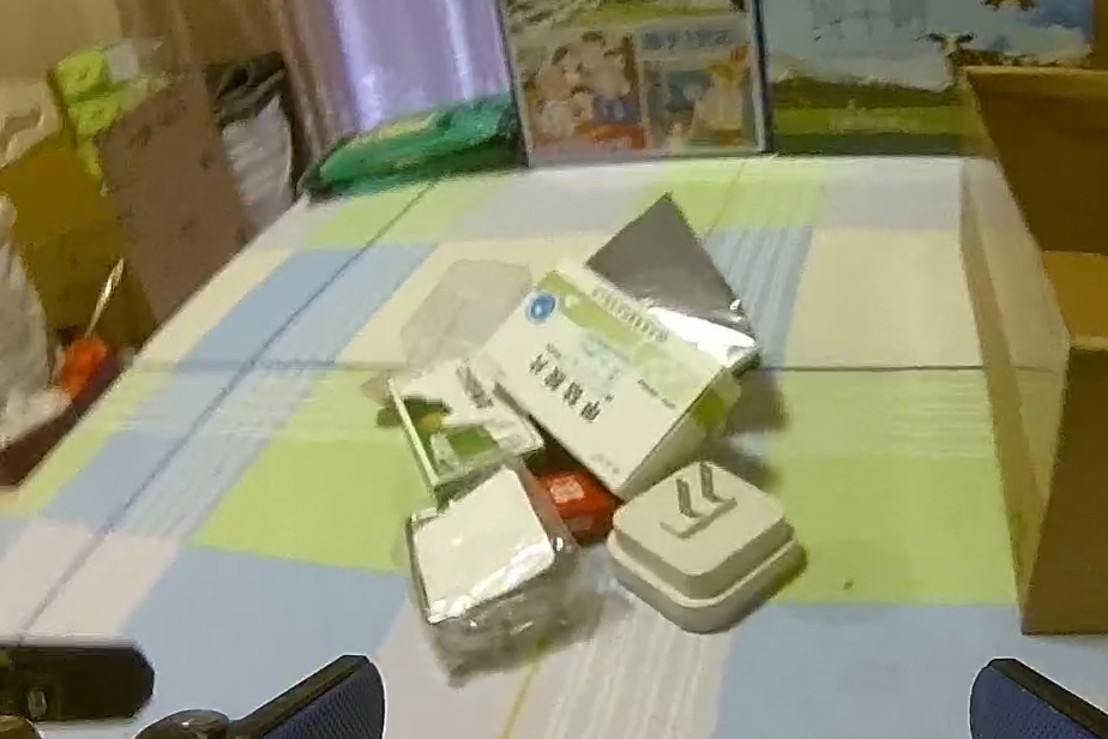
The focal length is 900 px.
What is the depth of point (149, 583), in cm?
41.0
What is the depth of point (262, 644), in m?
0.372
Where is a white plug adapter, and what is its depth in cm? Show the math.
Pixel: (703, 542)
Edge pixels: (639, 594), (768, 496)
Apparent size = sqrt((768 - 639)**2 + (594 - 496)**2) = 162 px
Physical size ~ 6.6 cm
Depth = focal length * physical size / apparent size = 900 * 6.6 / 162 = 36.7 cm
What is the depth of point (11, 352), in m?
1.056
